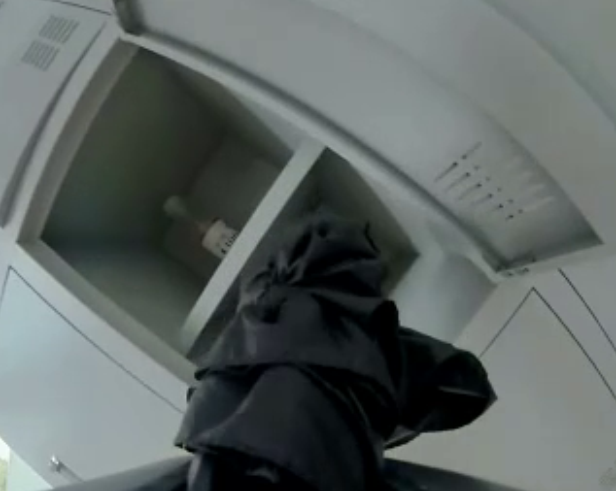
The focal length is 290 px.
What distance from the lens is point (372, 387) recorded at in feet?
0.295

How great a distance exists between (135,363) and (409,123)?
0.302 metres

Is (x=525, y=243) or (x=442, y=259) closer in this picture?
(x=525, y=243)

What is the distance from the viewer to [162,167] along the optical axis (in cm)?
48.1

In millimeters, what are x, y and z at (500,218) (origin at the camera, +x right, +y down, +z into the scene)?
(142, -25, 203)

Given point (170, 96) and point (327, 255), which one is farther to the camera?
point (170, 96)

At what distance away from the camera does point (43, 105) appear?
0.235m

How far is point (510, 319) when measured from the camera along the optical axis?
226mm

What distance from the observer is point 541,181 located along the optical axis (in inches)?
6.09

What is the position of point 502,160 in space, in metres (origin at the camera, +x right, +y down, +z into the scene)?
(0.116, -0.056, 0.165)

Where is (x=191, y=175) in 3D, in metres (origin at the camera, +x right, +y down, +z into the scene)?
(-0.239, -0.152, 0.595)

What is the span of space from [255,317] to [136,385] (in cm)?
22.5

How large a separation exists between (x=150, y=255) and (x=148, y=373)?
343mm

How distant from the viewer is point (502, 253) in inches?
8.84

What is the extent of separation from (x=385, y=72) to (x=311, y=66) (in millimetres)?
55

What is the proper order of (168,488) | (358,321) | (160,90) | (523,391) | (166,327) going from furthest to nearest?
(160,90)
(166,327)
(523,391)
(358,321)
(168,488)

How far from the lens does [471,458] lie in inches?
8.84

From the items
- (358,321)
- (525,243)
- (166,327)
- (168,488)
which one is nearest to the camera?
(168,488)

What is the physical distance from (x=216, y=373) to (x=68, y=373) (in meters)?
0.284

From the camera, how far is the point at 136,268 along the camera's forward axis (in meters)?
0.417

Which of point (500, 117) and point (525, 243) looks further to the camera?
point (525, 243)

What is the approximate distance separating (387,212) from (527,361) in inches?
9.20

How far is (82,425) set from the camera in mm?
238
